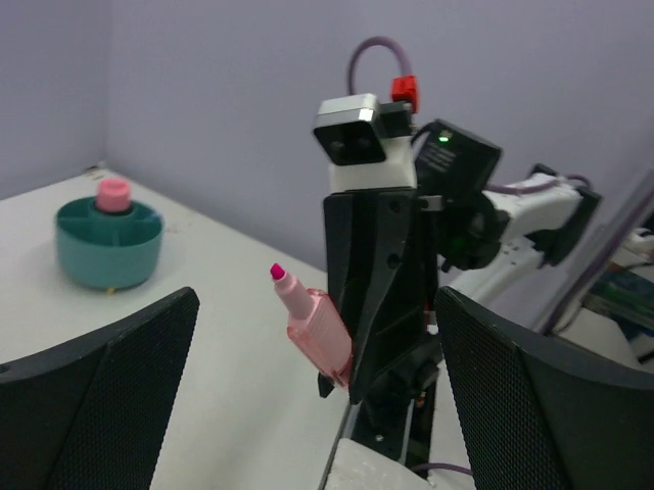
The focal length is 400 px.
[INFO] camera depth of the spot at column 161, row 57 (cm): 80.5
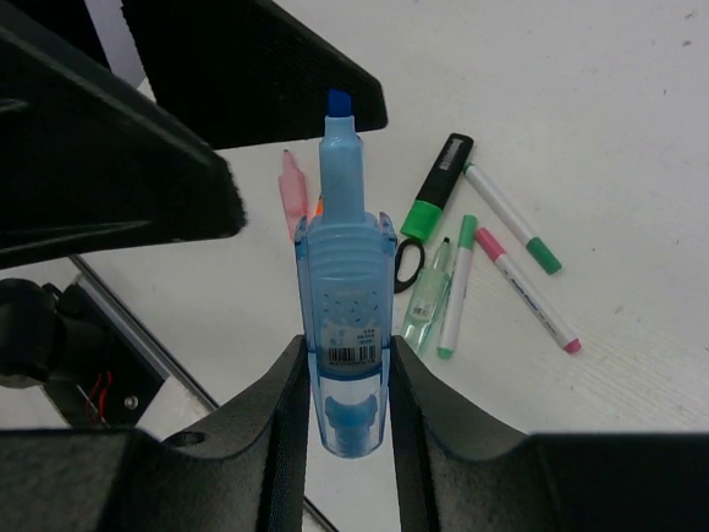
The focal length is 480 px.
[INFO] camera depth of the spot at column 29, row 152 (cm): 7.4
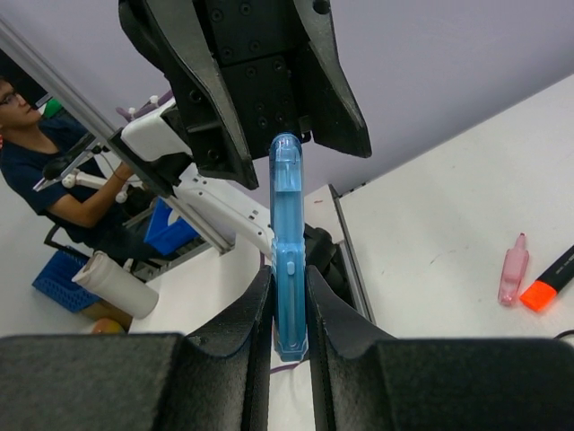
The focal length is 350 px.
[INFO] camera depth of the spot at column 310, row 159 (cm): 77.9
